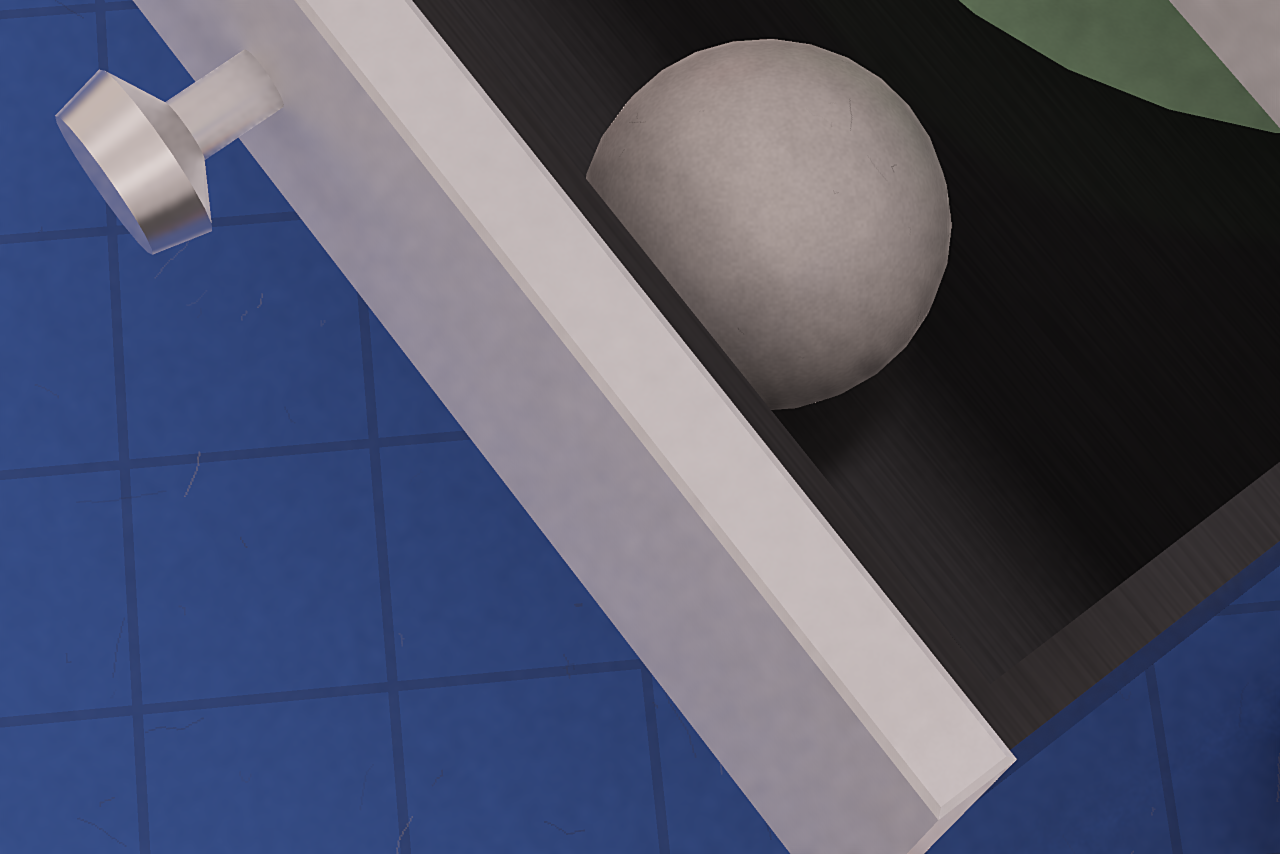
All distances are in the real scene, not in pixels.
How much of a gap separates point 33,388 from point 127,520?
0.035 metres

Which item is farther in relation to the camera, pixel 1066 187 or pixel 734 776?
pixel 1066 187

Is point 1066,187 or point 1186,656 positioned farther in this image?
point 1186,656

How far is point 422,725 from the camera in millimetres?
579

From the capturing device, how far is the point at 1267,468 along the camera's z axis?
462 millimetres

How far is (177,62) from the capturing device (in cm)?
61.7

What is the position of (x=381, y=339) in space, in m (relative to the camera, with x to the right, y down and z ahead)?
(-0.054, -0.018, 0.601)

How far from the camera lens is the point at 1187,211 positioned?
0.474 metres

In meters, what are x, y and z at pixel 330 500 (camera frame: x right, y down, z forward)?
(-0.064, 0.015, 0.591)

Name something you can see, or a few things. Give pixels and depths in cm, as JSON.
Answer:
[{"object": "ball", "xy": [783, 210], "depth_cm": 41.1}]

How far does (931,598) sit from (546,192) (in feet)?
0.415

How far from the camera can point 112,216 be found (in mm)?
607

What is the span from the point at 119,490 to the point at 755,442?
271 millimetres

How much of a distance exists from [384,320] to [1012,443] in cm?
10.3

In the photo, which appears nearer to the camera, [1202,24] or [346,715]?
[1202,24]

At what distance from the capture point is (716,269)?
1.358 ft

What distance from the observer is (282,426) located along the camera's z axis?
0.595 m

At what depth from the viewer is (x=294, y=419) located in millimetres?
596
